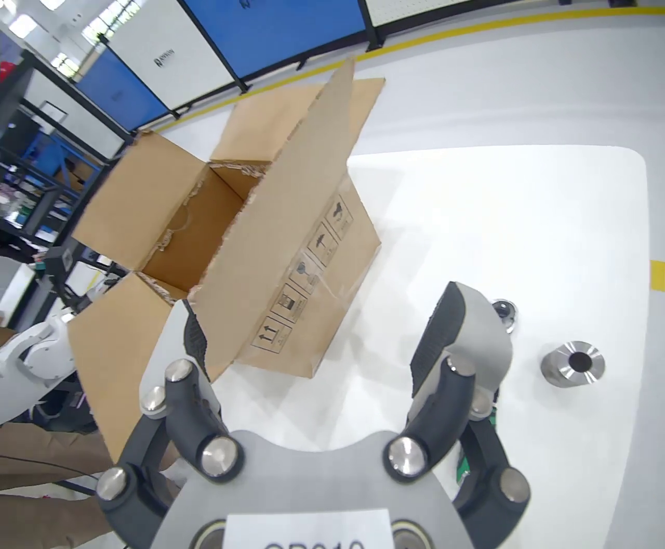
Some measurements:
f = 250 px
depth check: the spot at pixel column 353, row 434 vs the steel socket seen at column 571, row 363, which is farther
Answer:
The spot at pixel column 353, row 434.
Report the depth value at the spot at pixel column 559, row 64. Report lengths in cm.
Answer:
108.9 cm.
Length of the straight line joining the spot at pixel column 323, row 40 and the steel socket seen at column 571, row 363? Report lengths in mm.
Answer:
2746 mm.
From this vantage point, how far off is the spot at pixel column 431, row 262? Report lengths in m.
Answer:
0.351 m.
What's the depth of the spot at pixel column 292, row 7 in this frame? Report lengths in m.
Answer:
1.823 m.
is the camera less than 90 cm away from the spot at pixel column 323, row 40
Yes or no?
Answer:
No.
